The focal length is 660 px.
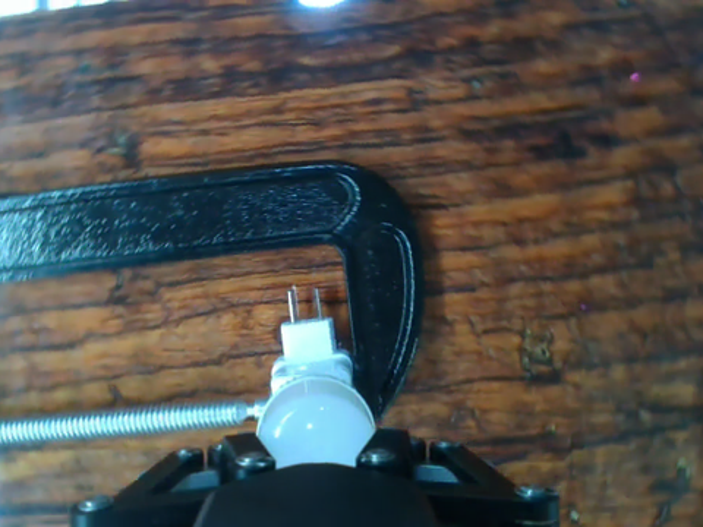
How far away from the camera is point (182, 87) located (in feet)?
1.157

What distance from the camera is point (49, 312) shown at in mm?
361

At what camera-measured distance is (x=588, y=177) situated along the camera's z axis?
35.7 cm

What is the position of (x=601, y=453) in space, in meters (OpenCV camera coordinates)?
(0.136, 0.103, 0.367)

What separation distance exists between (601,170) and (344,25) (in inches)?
6.15

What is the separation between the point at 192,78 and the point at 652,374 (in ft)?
0.965

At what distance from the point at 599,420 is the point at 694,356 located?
61 millimetres

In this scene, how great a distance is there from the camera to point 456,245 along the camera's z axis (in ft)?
1.179

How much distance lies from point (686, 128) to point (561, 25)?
0.085m

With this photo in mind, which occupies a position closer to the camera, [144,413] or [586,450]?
[144,413]

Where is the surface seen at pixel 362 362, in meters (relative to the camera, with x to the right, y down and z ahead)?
(0.006, 0.051, 0.341)

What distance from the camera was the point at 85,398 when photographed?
0.365 meters

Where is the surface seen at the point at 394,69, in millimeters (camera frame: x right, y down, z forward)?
(23, -103, 352)

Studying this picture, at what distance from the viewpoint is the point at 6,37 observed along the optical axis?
0.351 meters

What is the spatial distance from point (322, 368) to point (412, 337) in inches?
1.98

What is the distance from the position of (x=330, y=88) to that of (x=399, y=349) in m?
0.143

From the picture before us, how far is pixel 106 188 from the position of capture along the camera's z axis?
1.131 feet

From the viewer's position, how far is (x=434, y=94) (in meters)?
0.353

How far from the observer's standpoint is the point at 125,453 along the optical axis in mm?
367
